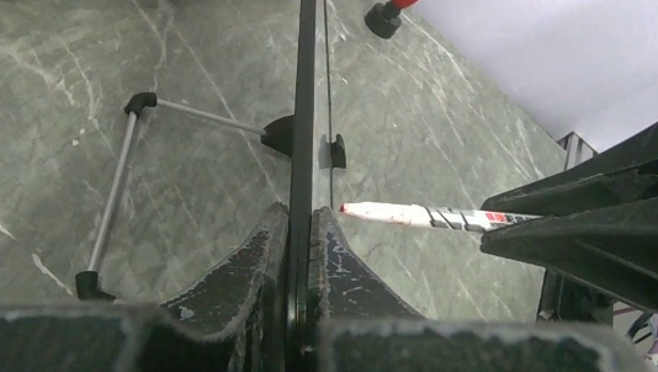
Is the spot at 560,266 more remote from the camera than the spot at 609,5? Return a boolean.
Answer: false
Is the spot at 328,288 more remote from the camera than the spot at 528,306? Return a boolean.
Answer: false
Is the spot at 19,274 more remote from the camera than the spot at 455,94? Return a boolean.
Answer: false
